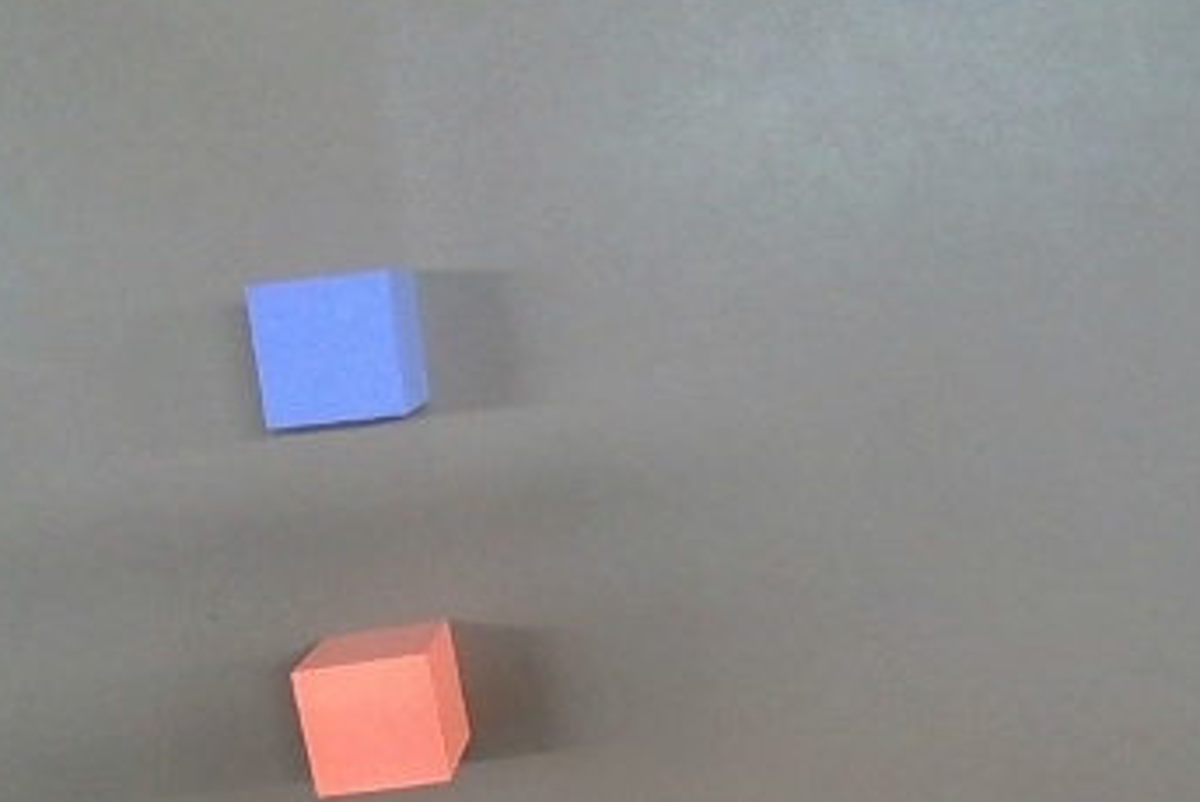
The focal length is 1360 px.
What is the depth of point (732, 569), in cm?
64.3
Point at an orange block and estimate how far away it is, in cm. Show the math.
Location: (383, 691)
Endpoints: (301, 722), (464, 697)
Apparent span = √((464 - 301)² + (722 - 697)²) = 165 px
Physical span ≈ 7.4 cm
Distance = focal length × physical span / apparent span = 1360 × 7.4 / 165 = 61.0 cm
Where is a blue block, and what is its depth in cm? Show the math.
Location: (334, 337)
Endpoints: (257, 359), (420, 340)
Apparent span = √((420 - 257)² + (359 - 340)²) = 164 px
Physical span ≈ 6.8 cm
Distance = focal length × physical span / apparent span = 1360 × 6.8 / 164 = 56.4 cm
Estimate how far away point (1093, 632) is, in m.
0.644
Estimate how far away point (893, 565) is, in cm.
64.0
